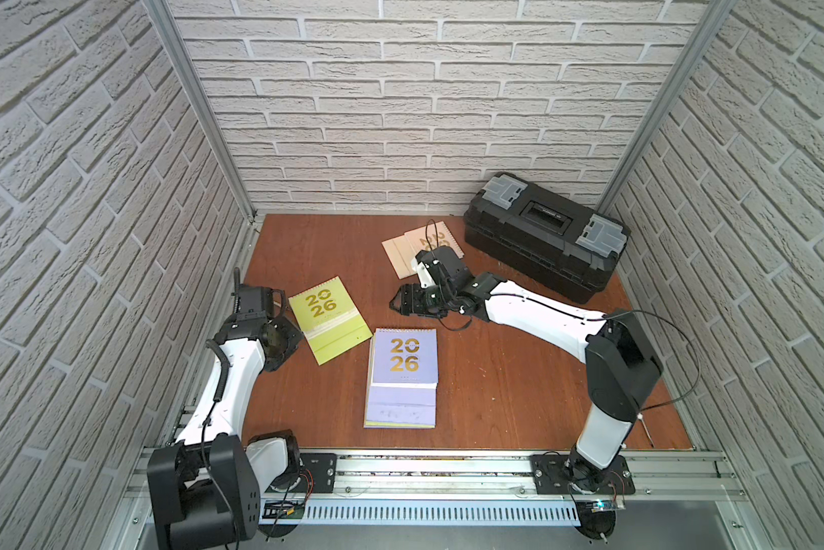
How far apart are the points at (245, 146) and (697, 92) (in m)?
1.179
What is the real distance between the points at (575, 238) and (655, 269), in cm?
26.5
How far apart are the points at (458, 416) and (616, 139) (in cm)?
89.2
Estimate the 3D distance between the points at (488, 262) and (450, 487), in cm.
59.8
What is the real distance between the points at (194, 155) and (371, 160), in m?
0.478
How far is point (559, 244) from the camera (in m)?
0.935
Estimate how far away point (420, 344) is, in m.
0.884
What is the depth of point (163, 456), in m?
0.402
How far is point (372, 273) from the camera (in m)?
1.079
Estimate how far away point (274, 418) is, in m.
0.831
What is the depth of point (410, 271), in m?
1.088
